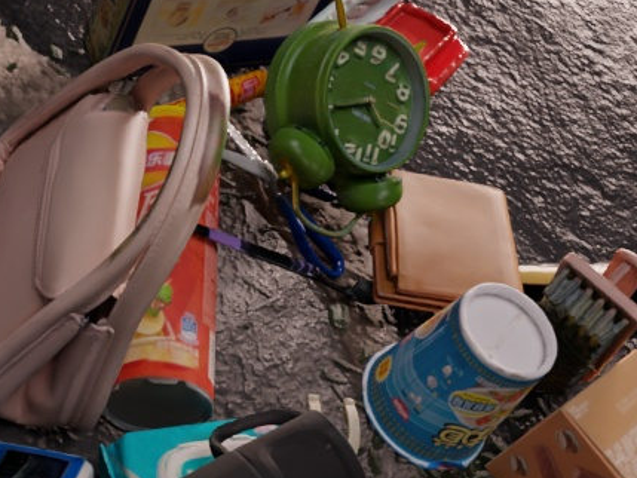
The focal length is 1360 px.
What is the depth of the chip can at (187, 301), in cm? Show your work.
Edge pixels: (185, 100), (136, 429)
Physical size across the line of sight ≈ 21.4 cm
Size in pixels = √((185 - 136)² + (429 - 100)²) = 333 px
Depth = focal length · physical size / size in pixels = 1360 · 21.4 / 333 = 87.4 cm
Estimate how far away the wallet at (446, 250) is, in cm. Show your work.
Edge pixels: (369, 240), (514, 240)
Physical size across the line of sight ≈ 10.4 cm
Size in pixels = 514 - 369 = 145 px
Depth = focal length · physical size / size in pixels = 1360 · 10.4 / 145 = 97.5 cm
